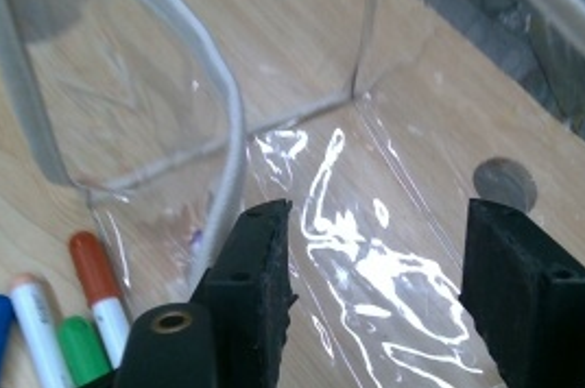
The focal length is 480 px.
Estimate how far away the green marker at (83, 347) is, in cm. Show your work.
True span ≈ 1.8 cm
Edges: (63, 355), (98, 342)
Span in pixels = √((98 - 63)² + (355 - 342)²) = 37 px
Distance from the camera = focal length × true span / span in pixels = 480 × 1.8 / 37 = 23.4 cm
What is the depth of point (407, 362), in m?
0.282
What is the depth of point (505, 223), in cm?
9.0
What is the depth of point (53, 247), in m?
0.281
